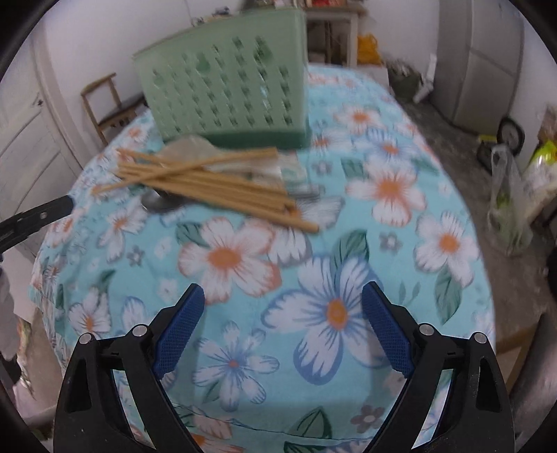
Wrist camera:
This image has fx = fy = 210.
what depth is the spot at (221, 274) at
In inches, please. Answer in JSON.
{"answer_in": 5.1}

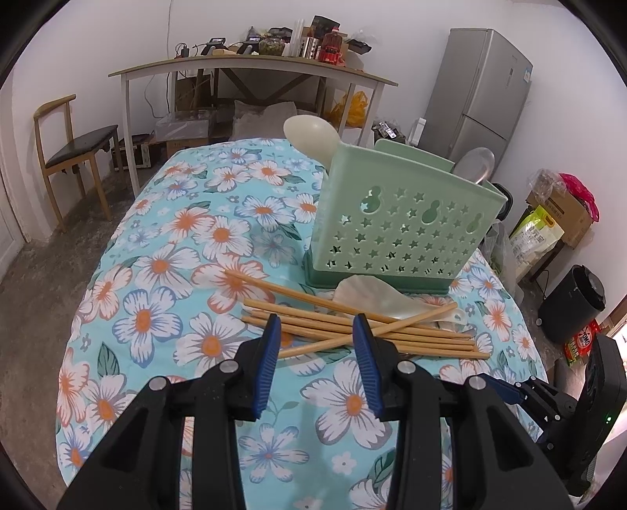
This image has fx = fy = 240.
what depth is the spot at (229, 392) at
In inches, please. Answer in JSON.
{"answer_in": 2.6}

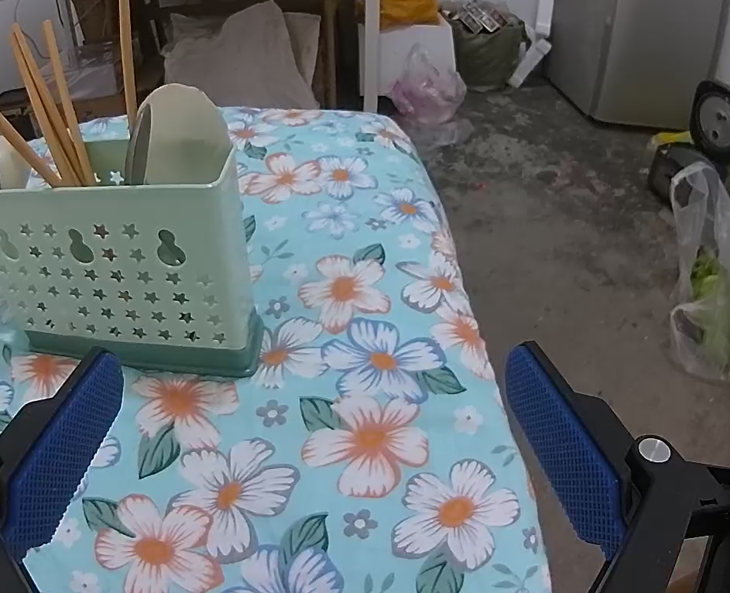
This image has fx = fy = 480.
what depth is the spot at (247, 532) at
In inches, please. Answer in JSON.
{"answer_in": 9.0}

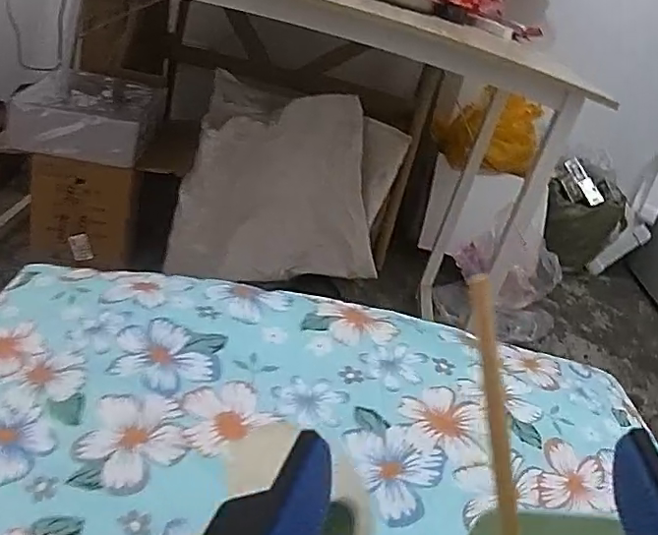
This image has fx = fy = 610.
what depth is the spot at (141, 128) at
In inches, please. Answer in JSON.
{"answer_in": 43.8}

